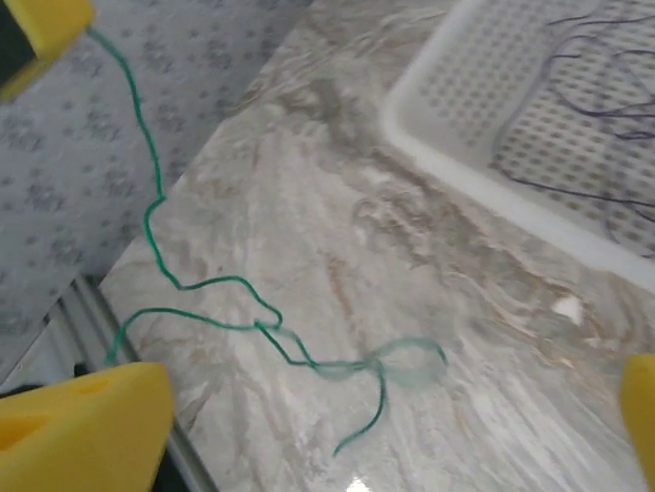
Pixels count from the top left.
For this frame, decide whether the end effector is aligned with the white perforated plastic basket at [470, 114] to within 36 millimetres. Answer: No
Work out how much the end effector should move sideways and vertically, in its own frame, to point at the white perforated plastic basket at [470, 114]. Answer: Right: 68 millimetres, down: 33 millimetres.
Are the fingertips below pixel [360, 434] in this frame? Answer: No.
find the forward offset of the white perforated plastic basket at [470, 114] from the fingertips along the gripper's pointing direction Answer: Roughly 324 millimetres.
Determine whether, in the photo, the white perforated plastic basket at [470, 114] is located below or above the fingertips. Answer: Above.
